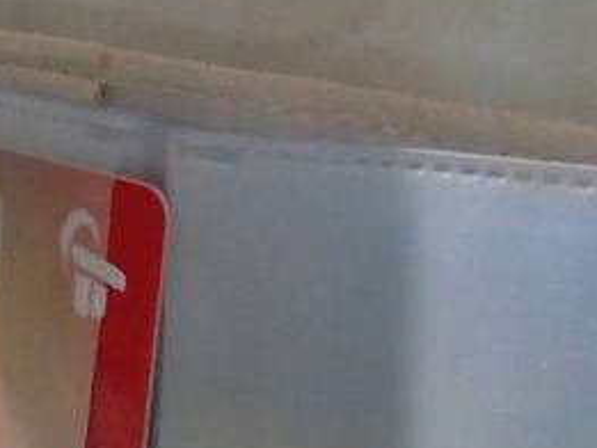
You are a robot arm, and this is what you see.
<question>Distance of the point at [60, 88] from camera < 6cm? Return JSON.</question>
<answer>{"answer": false}</answer>
<question>How far away does the point at [328, 389] sit from the point where this was shot, in centimeters? Return JSON.</question>
<answer>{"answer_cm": 8.8}</answer>
<question>What is the distance between the camera and the point at [117, 376], in centimeters? Return JSON.</question>
<answer>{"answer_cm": 10.0}</answer>
<question>Tell me the distance from the viewpoint to the point at [545, 49]. (in centimeters) Return JSON.</question>
<answer>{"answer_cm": 7.9}</answer>
<question>Looking at this photo, what's the depth of the point at [337, 296], in centimeters? Return JSON.</question>
<answer>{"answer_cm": 8.7}</answer>
